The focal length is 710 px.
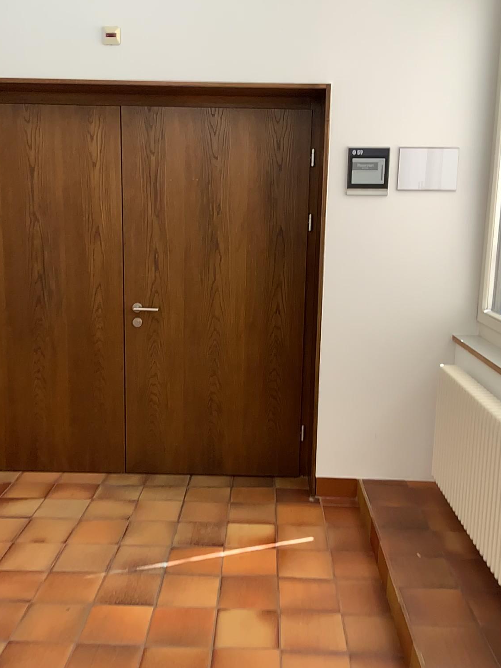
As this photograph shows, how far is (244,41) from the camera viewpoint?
11.6ft

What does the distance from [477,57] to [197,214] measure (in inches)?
65.1

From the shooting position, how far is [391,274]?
12.3 ft

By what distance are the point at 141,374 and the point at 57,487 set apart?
2.56ft

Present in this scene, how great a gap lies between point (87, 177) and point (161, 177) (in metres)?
0.41

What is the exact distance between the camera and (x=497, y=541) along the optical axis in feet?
8.65

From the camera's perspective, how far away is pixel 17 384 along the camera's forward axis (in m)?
4.17

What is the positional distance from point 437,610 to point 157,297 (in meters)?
2.24

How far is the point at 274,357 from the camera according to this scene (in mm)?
4114

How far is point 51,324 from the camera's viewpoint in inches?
161

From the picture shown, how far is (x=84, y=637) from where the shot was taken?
2625 mm

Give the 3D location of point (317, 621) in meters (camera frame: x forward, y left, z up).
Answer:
(2.76, -0.26, -1.11)

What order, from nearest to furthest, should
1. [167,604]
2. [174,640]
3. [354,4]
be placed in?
[174,640], [167,604], [354,4]

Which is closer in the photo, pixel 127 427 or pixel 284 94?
pixel 284 94

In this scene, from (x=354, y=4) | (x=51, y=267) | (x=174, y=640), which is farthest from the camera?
(x=51, y=267)

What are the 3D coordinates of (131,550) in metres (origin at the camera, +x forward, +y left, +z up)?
(3.26, 0.55, -1.00)

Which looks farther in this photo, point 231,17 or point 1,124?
point 1,124

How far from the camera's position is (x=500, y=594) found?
2.72 metres

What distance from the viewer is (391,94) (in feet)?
11.7

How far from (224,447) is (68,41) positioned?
2378mm

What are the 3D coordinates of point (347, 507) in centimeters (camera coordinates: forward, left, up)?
(377, -52, -92)

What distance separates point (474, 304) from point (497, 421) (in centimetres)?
124

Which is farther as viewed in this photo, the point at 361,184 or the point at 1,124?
the point at 1,124
